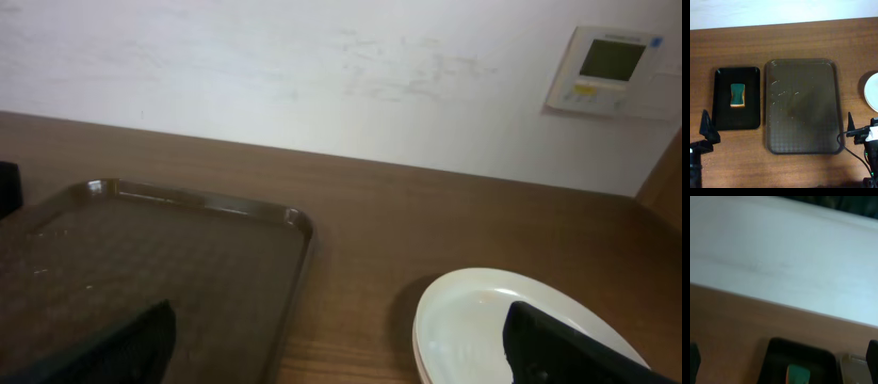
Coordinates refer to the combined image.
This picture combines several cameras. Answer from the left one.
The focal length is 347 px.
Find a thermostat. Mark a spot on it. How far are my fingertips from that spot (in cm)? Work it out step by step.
Where the fingertips would meet: at (337, 318), depth ≈ 9.5 cm
Thermostat: at (604, 69), depth ≈ 53.0 cm
Ahead = object depth - fingertip depth = 53.0 - 9.5 = 43.5 cm
Right of the fingertips ≈ 41.2 cm
Down from the fingertips ≈ -22.2 cm
Total distance = √(ahead² + right² + down²) = √(43.5² + 41.2² + (-22.2)²) = 63.9 cm
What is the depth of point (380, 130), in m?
0.61
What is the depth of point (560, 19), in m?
0.51
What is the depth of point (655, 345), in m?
0.33
